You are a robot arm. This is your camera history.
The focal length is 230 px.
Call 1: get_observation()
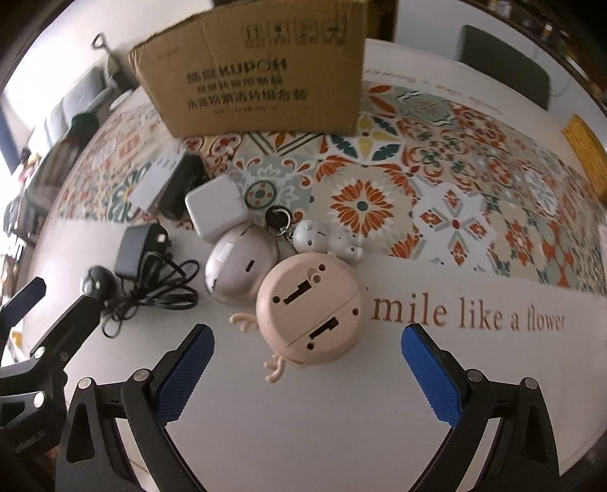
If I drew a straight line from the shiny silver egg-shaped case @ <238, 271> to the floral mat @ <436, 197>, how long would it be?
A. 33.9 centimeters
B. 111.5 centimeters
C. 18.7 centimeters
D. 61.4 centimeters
C.
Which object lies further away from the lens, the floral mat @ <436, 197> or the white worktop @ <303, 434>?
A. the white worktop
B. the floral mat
B.
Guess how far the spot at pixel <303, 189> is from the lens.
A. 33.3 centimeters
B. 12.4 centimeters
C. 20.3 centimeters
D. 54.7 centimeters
C.
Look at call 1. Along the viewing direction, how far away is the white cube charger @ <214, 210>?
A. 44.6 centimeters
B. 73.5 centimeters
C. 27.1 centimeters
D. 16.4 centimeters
D.
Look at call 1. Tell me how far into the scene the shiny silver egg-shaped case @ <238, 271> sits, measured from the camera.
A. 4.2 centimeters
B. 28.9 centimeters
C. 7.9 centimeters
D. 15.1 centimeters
D.
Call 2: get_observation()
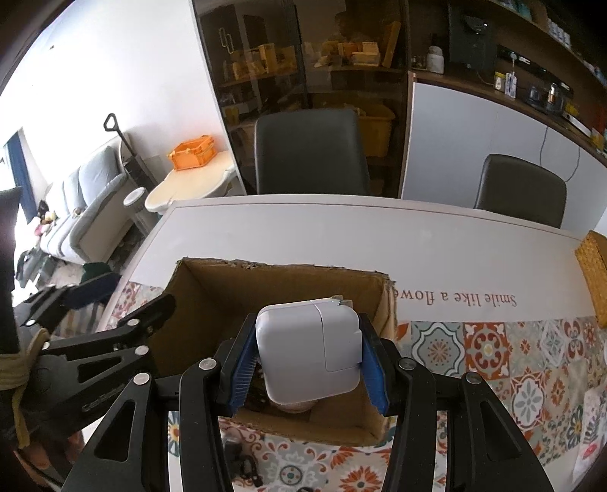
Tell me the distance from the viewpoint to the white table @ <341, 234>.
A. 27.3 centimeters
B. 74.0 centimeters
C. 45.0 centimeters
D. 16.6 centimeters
C.
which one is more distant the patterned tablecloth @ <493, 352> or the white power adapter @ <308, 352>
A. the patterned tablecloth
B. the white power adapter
A.
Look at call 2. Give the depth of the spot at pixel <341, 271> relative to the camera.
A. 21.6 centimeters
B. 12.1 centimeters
A.
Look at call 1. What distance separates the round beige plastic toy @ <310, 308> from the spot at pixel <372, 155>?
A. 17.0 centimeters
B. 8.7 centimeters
A.
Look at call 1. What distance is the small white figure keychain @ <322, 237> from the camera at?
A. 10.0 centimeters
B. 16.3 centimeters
B.
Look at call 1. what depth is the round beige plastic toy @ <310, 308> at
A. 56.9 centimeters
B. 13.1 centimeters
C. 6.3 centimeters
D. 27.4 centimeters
B.
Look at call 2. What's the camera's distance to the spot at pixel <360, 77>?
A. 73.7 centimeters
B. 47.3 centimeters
A.
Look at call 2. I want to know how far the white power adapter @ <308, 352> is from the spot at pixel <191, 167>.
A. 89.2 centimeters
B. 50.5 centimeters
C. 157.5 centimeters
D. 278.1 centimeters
C.
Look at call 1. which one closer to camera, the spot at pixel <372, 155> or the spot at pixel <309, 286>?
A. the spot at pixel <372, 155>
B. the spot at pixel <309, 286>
B.
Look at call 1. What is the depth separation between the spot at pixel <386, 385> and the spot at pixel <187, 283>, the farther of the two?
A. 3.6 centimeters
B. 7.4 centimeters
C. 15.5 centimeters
A.
